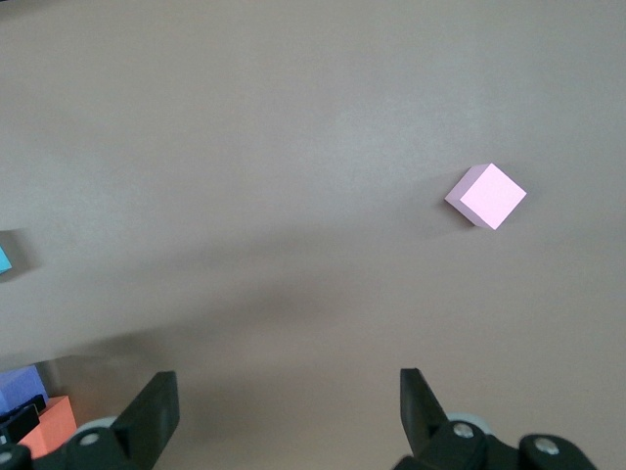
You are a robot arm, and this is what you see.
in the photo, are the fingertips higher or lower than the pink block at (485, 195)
The fingertips are lower in the photo.
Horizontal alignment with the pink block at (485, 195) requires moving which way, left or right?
That's right.
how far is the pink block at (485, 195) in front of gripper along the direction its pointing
I'd say 31.2 cm.
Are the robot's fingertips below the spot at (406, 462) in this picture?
No.
